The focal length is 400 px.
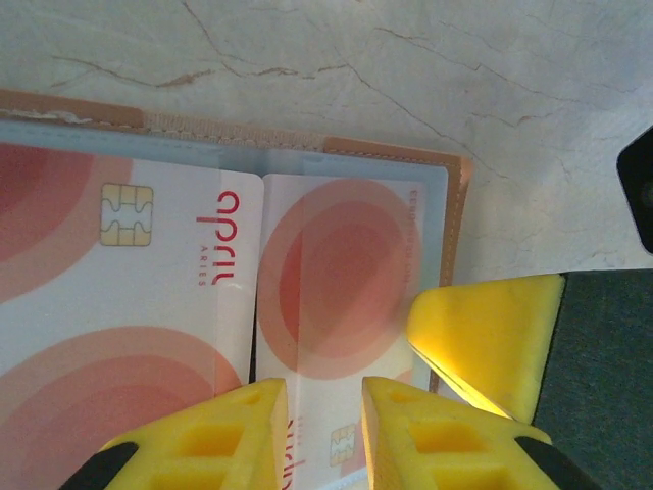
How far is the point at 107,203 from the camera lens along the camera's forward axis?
71 millimetres

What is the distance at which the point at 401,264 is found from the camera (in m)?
0.12

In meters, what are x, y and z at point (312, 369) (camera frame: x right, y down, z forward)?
(-0.002, 0.032, 0.103)

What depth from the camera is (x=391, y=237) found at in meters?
0.11

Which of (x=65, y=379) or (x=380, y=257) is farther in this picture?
(x=380, y=257)

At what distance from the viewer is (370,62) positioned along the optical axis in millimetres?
114

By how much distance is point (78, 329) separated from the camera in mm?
71

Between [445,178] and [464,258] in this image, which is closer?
[445,178]

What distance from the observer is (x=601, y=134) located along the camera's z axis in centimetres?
21.1

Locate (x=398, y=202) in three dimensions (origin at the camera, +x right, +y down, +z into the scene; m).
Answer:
(0.022, -0.012, 0.112)

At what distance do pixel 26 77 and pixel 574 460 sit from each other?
0.13m

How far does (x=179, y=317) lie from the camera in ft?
0.27

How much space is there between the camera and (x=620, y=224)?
0.814ft

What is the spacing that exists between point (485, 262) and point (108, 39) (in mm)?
147

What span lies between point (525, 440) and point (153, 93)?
0.306 feet

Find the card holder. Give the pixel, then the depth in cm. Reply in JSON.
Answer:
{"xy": [458, 204], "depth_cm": 14.8}

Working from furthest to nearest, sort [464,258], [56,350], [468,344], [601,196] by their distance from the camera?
[601,196], [464,258], [468,344], [56,350]

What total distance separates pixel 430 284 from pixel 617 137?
7.15 inches
